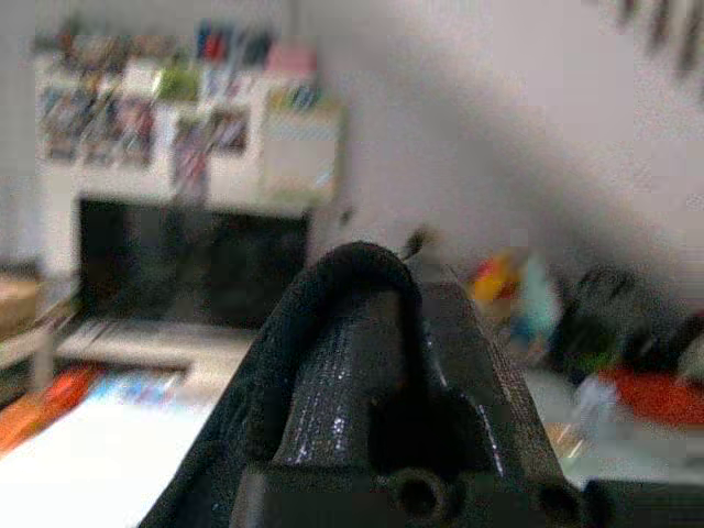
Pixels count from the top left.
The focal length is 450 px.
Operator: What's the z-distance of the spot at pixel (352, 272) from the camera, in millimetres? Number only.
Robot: 70
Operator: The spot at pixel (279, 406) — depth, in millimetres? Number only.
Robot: 63
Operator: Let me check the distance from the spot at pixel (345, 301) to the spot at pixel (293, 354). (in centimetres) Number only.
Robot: 1.1
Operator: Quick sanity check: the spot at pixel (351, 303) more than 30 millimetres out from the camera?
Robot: yes
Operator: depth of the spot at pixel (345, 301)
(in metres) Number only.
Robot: 0.069
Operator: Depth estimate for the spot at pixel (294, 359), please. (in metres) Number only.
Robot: 0.066
